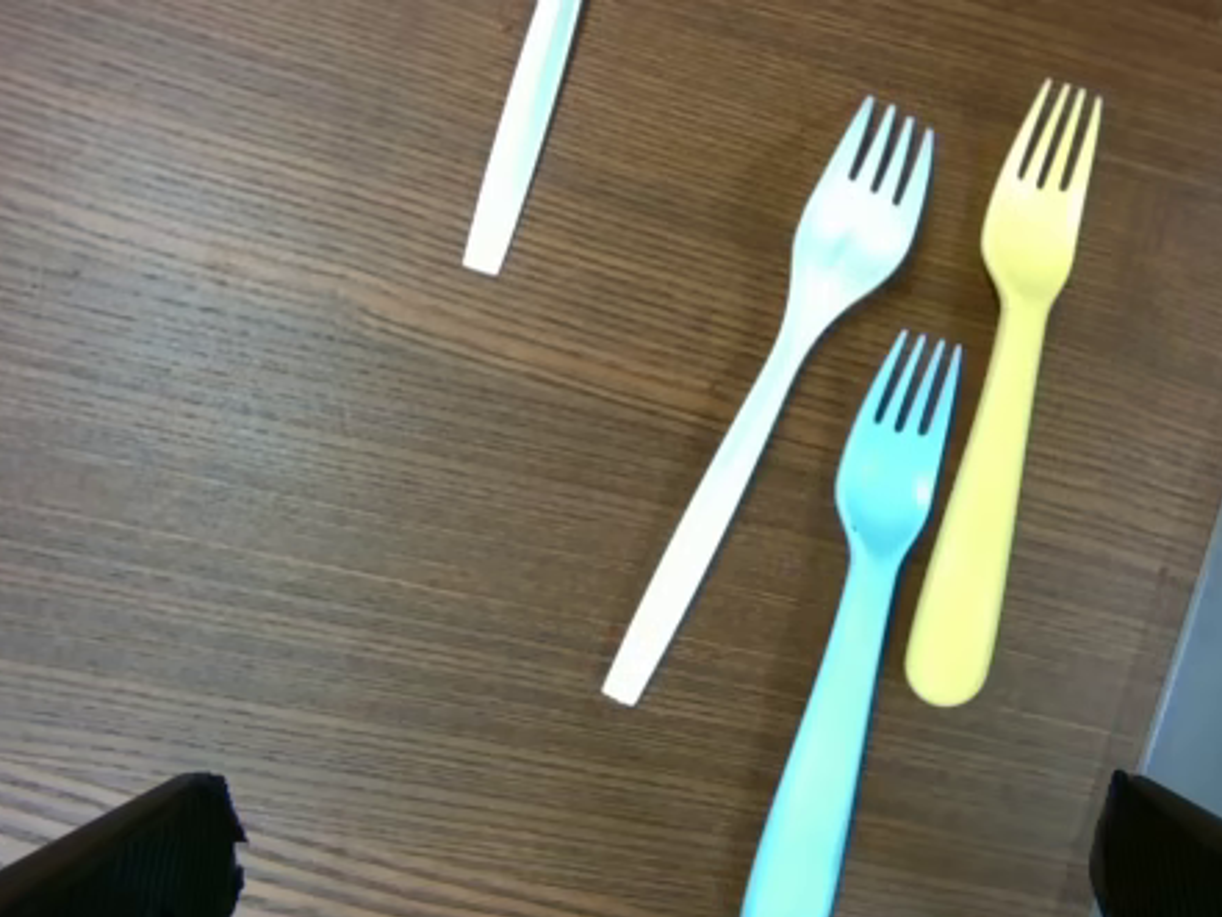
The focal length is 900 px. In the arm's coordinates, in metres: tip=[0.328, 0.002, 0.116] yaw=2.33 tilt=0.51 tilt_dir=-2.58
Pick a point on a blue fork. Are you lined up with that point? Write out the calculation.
Blue fork: pixel (893, 458)
Where the gripper would land: (609, 656)
Gap right in the picture: about 0.071 m
Gap up in the picture: about 0.050 m
Picture right, in the arm's axes = (cos(yaw), sin(yaw)) = (cos(2.33), sin(2.33)) = (-0.688, 0.725)
Picture up, in the arm's axes = (-sin(yaw), cos(yaw)) = (-0.725, -0.688)
Move = gap right * picture right + gap up * picture up = 0.071 * (-0.688, 0.725) + 0.050 * (-0.725, -0.688) = (-0.085, 0.017) m
New position = tip + move = (0.328, 0.002) + (-0.085, 0.017) = (0.243, 0.019) m
Distance to move = sqrt((-0.085)^2 + 0.017^2) = 0.087 m
Lined up (within 0.02 m)? 0.087 >= 0.02, so no
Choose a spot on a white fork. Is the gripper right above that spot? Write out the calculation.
White fork: pixel (863, 211)
Where the gripper would land: (609, 656)
Gap right in the picture: about 0.060 m
Gap up in the picture: about 0.110 m
Picture right, in the arm's axes = (cos(yaw), sin(yaw)) = (cos(2.33), sin(2.33)) = (-0.688, 0.725)
Picture up, in the arm's axes = (-sin(yaw), cos(yaw)) = (-0.725, -0.688)
Move = gap right * picture right + gap up * picture up = 0.060 * (-0.688, 0.725) + 0.110 * (-0.725, -0.688) = (-0.121, -0.032) m
New position = tip + move = (0.328, 0.002) + (-0.121, -0.032) = (0.207, -0.030) m
Distance to move = sqrt((-0.121)^2 + (-0.032)^2) = 0.125 m
Lined up (within 0.02 m)? 0.125 >= 0.02, so no
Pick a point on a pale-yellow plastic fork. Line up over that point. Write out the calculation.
Pale-yellow plastic fork: pixel (1040, 192)
Where the gripper would land: (609, 656)
Gap right in the picture: about 0.111 m
Gap up in the picture: about 0.120 m
Picture right, in the arm's axes = (cos(yaw), sin(yaw)) = (cos(2.33), sin(2.33)) = (-0.688, 0.725)
Picture up, in the arm's axes = (-sin(yaw), cos(yaw)) = (-0.725, -0.688)
Move = gap right * picture right + gap up * picture up = 0.111 * (-0.688, 0.725) + 0.120 * (-0.725, -0.688) = (-0.163, -0.002) m
New position = tip + move = (0.328, 0.002) + (-0.163, -0.002) = (0.165, 0.000) m
Distance to move = sqrt((-0.163)^2 + (-0.002)^2) = 0.163 m
Lined up before moving (within 0.02 m)? 0.163 >= 0.02, so no
